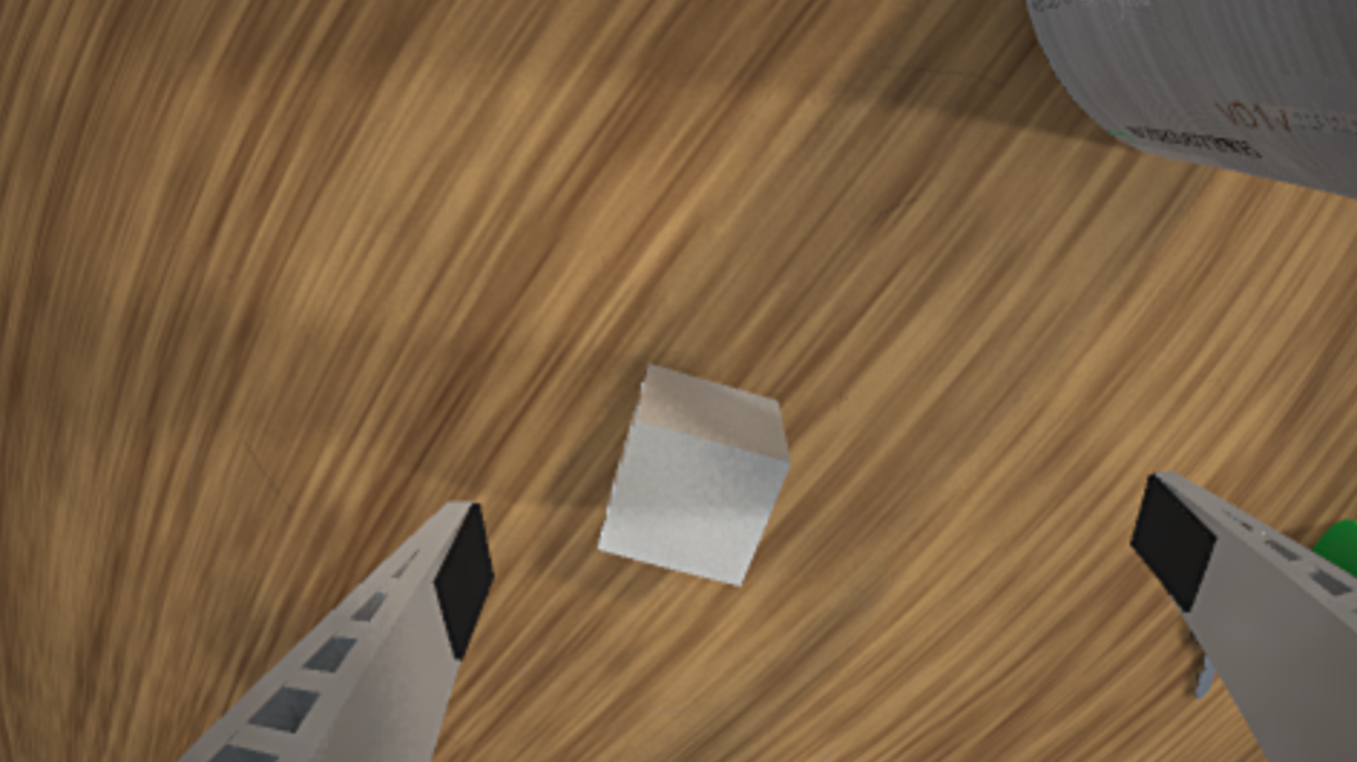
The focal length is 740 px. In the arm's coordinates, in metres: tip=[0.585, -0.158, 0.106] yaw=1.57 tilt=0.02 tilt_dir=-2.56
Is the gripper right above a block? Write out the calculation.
Block: at (697, 475)
Where the gripper would land: (802, 413)
Error right in the picture ≈ -0.021 m
Error up in the picture ≈ 0.001 m
Picture right, in the arm's axes = (cos(yaw), sin(yaw)) = (cos(1.57), sin(1.57)) = (0.001, 1.000)
Picture up, in the arm's axes = (-sin(yaw), cos(yaw)) = (-1.000, 0.001)
Move = error right × picture right + error up × picture up = -0.021 × (0.001, 1.000) + 0.001 × (-1.000, 0.001) = (-0.001, -0.021) m
New position = tip + move = (0.585, -0.158) + (-0.001, -0.021) = (0.584, -0.179) m
Distance to move = √((-0.001)² + (-0.021)²) = 0.021 m
Lined up (within 0.02 m)? 0.021 ≥ 0.02, so no
